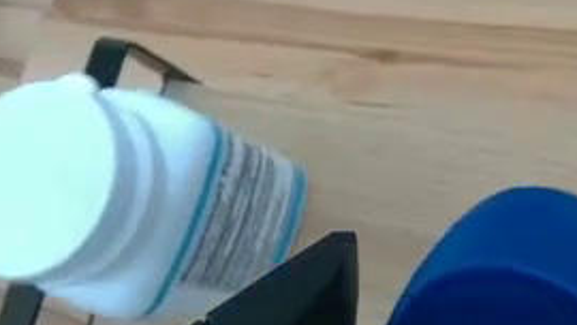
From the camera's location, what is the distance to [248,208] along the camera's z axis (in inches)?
7.20

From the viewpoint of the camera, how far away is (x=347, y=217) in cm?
36.4

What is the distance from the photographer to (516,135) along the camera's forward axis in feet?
1.091

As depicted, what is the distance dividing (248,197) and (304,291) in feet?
0.322

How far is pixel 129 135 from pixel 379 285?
0.736 feet

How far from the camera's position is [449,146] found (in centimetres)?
34.7

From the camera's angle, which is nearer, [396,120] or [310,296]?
[310,296]

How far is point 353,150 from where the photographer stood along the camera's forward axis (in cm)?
37.0

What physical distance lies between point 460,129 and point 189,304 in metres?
0.202

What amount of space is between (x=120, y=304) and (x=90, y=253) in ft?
0.070

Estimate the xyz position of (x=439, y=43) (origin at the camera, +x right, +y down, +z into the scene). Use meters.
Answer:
(0.080, -0.063, 0.361)

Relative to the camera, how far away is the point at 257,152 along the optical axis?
185 mm

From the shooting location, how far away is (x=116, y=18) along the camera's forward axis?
45.8 centimetres

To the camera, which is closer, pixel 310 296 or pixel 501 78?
pixel 310 296

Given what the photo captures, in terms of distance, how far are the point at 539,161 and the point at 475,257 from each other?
258 mm

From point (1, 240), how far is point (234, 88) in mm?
270

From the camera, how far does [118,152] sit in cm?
14.4

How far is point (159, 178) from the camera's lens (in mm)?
153

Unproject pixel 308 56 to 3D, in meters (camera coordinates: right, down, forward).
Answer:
(0.013, -0.059, 0.394)

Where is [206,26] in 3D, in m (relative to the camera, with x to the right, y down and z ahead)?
(-0.046, -0.080, 0.428)
